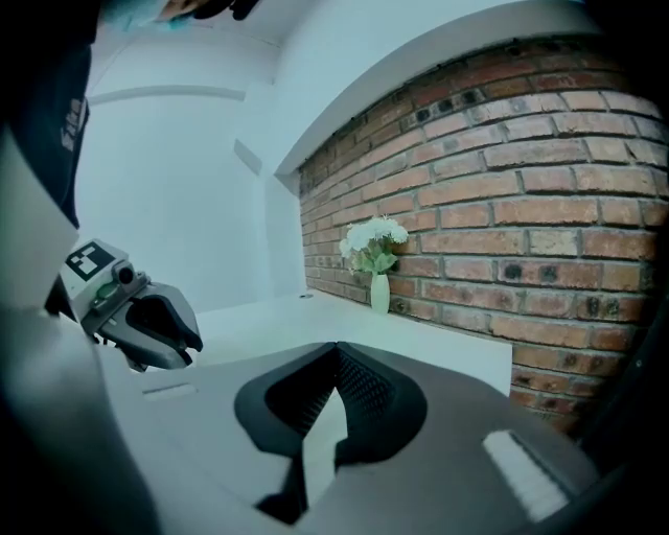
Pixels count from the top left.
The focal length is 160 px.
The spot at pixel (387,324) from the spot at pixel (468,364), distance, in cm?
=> 22.3
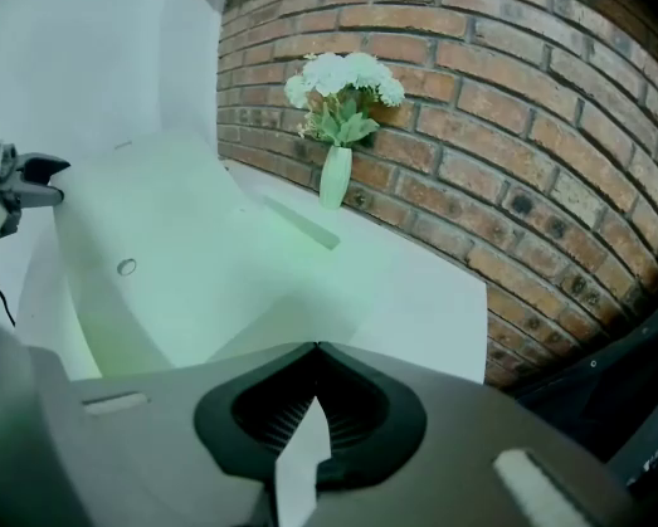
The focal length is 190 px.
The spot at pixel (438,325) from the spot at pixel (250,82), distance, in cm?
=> 69.3
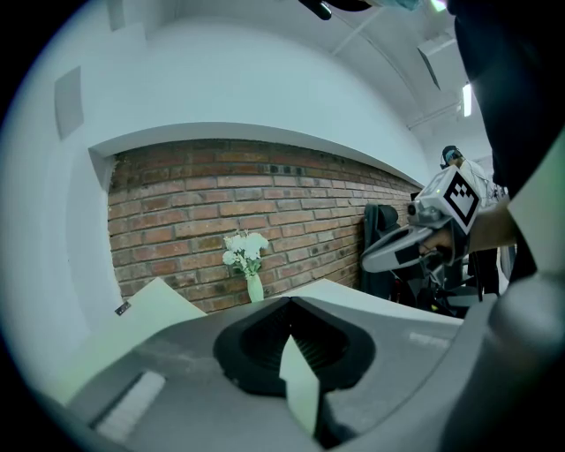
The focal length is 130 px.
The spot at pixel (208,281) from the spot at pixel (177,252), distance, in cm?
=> 15.6
